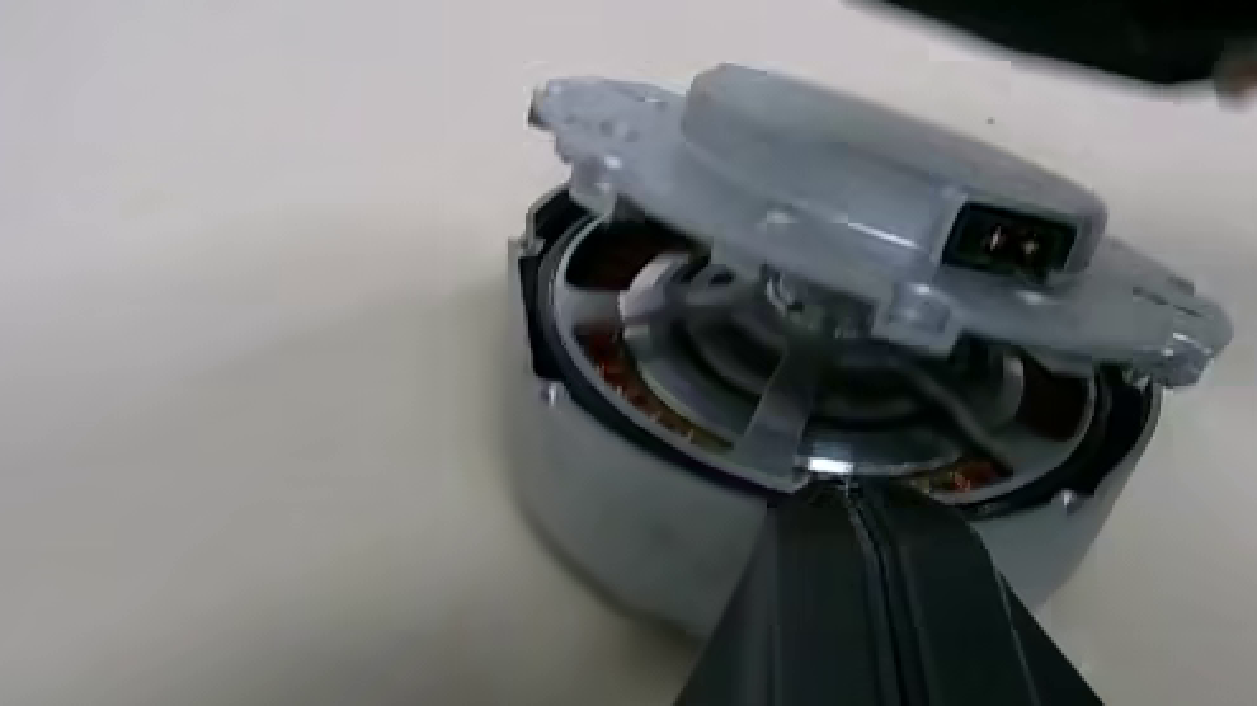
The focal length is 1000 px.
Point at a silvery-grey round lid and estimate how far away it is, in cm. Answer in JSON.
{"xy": [808, 184], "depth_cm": 11.5}
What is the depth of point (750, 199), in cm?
11.6
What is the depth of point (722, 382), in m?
0.130
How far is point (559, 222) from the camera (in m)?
0.149
